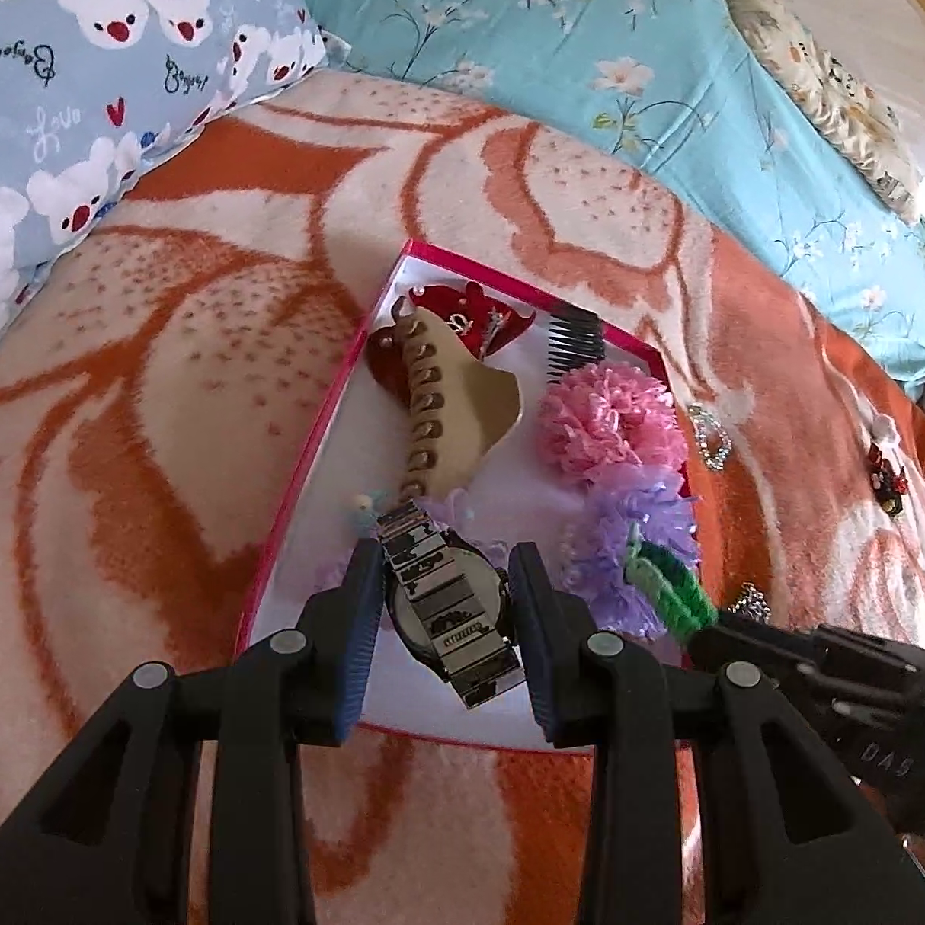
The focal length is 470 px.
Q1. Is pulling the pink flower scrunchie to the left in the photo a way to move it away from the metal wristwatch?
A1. no

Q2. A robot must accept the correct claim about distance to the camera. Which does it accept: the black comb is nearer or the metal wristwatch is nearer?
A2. the metal wristwatch is nearer

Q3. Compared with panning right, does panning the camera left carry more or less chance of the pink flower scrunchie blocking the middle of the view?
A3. less

